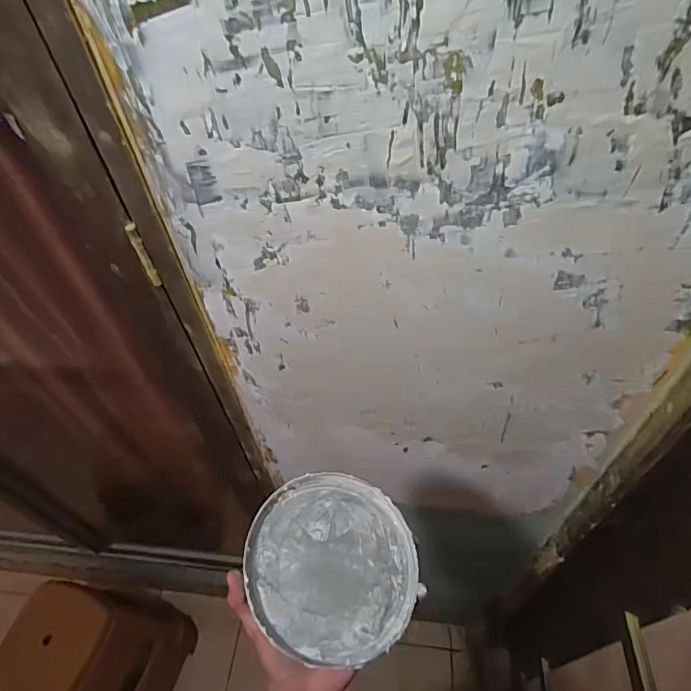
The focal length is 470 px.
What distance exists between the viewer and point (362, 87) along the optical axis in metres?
0.36

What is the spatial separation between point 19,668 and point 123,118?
4.541 feet

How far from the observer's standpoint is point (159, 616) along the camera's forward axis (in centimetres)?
152.4

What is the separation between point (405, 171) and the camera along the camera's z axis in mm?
410

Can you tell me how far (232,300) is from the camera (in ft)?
1.83

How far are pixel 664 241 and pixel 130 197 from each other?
51.0 cm

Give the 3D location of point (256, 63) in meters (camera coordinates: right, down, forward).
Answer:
(-0.069, -0.215, 0.354)

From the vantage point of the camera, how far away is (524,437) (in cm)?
71.7

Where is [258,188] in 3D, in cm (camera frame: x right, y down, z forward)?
(-8.3, -14.8, 43.7)

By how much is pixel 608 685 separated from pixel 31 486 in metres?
1.60

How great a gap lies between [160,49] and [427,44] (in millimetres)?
201

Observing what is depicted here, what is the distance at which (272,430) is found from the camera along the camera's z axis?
2.584 ft

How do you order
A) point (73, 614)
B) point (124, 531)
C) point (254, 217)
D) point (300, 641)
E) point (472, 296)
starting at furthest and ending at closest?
point (124, 531) > point (73, 614) > point (472, 296) > point (254, 217) > point (300, 641)

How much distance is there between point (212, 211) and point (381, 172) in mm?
174

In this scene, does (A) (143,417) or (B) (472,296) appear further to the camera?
(A) (143,417)

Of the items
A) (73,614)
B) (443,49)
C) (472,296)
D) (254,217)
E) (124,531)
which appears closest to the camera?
(443,49)

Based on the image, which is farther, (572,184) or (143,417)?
(143,417)

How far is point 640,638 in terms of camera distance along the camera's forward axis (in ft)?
2.57

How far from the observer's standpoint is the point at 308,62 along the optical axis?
35.0 centimetres

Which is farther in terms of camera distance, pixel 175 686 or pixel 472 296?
pixel 175 686

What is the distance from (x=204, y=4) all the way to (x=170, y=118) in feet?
0.31

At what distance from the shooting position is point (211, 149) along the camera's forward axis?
412 millimetres

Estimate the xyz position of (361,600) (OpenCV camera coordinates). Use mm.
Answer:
(13, 217, 400)
